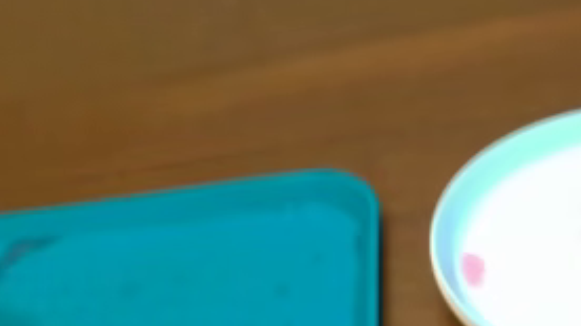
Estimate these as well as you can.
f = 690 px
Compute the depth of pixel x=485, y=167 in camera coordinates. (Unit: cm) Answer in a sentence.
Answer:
The camera is separated from pixel x=485, y=167 by 37.9 centimeters.
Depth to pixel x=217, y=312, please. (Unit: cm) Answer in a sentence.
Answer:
Pixel x=217, y=312 lies at roughly 37.1 centimeters from the camera.
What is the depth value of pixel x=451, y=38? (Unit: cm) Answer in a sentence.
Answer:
Looking through the camera, pixel x=451, y=38 is about 58.7 centimeters away.
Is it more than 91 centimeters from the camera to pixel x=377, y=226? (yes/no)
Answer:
No
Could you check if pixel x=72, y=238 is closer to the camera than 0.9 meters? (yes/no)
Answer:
Yes
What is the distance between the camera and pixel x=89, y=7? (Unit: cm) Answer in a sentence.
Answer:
Seen from the camera, pixel x=89, y=7 lies at a depth of 65.3 centimeters.
